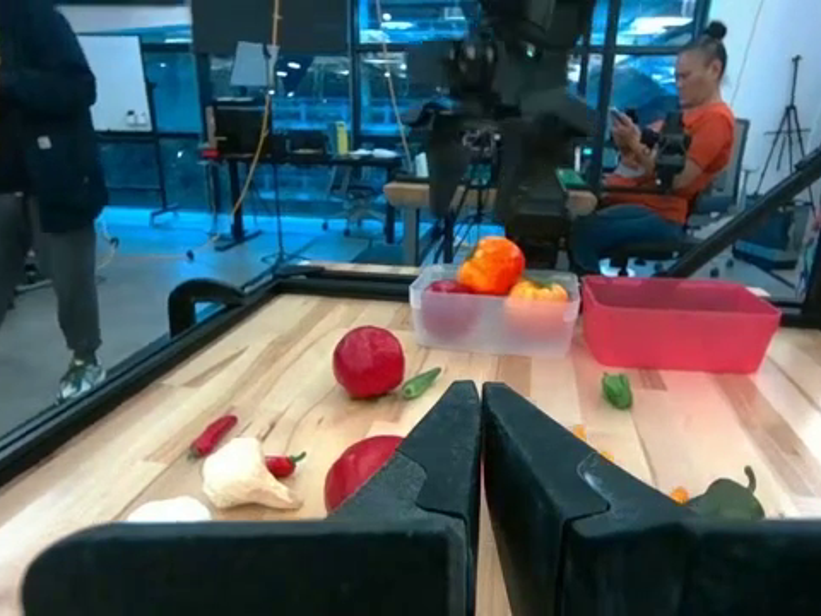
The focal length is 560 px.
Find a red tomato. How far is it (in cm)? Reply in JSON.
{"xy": [366, 454], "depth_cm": 31.7}
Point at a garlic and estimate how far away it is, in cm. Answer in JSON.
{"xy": [238, 479], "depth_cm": 35.2}
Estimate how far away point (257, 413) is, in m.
0.481
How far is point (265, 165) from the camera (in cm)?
419.4
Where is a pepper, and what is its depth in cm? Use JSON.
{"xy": [419, 384], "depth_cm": 52.2}
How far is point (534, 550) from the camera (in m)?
0.070
